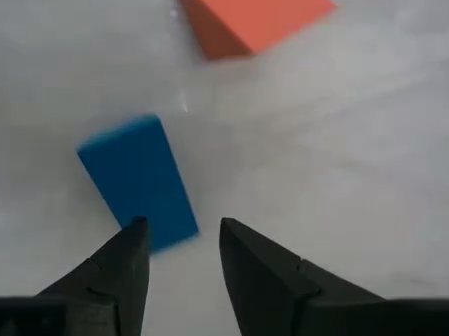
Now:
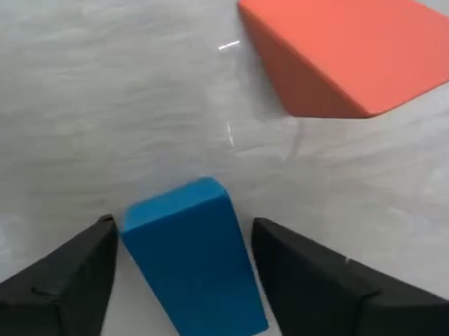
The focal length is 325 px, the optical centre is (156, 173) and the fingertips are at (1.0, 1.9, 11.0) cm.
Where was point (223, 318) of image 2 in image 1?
[163, 222]
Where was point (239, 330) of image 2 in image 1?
[176, 231]
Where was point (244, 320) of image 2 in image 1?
[178, 223]
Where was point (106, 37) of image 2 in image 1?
out of view
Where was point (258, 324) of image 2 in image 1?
[190, 227]
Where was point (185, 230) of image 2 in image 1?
[131, 150]
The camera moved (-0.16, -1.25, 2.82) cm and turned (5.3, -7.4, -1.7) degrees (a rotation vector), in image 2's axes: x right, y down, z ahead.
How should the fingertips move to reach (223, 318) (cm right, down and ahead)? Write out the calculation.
Match in image 1: (163, 222)
Lens distortion: small
Without the rotation = (163, 222) rotated by (-5.3, 7.4, 1.7) degrees = (204, 255)
Disparity in y = 255 - 318 = -63 px
Pixels from centre = 255 - 173 = 82 px
Depth = (focal length · move down - pixels from centre · move ahead) / disparity = (325 · (-1.25) - 82 · 2.82) / (-63) = (-406.25 - 231.24) / (-63) = -637.49 / (-63) = 10.1 cm
Right of the camera = (x - centre x) · depth / focal length = (223 - 156) · 10.1 / 325 = 2.1 cm
Down from the camera = (y - centre y) · depth / focal length = (318 - 173) · 10.1 / 325 = 4.5 cm
Offset = (right, down, depth) - fingertips = (2.1, 4.5, 10.1) - (1.0, 1.9, 11.0) = (1.1, 2.6, -0.9) cm
Between the fingers? no
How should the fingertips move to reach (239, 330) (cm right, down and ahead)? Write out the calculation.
Match in image 1: (176, 231)
Lens distortion: small
Without the rotation = (176, 231) rotated by (-5.3, 7.4, 1.7) degrees = (217, 265)
Disparity in y = 265 - 330 = -65 px
Pixels from centre = 265 - 173 = 92 px
Depth = (focal length · move down - pixels from centre · move ahead) / disparity = (325 · (-1.25) - 92 · 2.82) / (-65) = (-406.25 - 259.44) / (-65) = -665.69 / (-65) = 10.2 cm
Right of the camera = (x - centre x) · depth / focal length = (239 - 156) · 10.2 / 325 = 2.6 cm
Down from the camera = (y - centre y) · depth / focal length = (330 - 173) · 10.2 / 325 = 4.9 cm
Offset = (right, down, depth) - fingertips = (2.6, 4.9, 10.2) - (1.0, 1.9, 11.0) = (1.6, 3.0, -0.8) cm
Between the fingers? no
